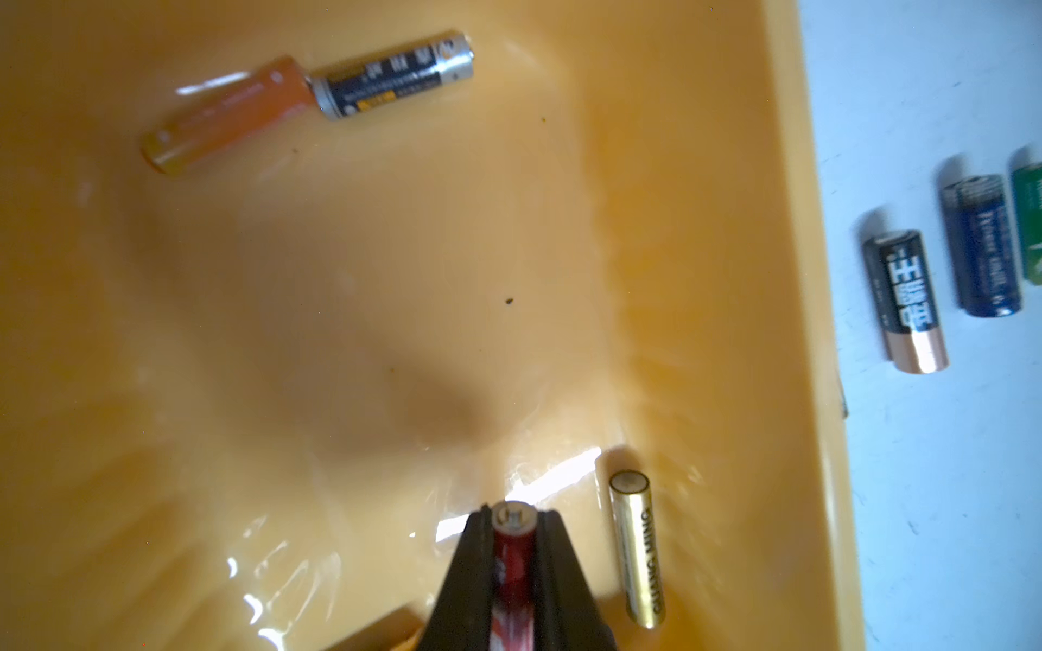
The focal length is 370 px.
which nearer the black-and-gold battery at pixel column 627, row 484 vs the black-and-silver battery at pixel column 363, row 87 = black-and-silver battery
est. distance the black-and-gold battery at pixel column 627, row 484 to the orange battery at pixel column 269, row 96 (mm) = 147
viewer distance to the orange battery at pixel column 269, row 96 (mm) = 93
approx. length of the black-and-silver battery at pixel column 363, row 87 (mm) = 43
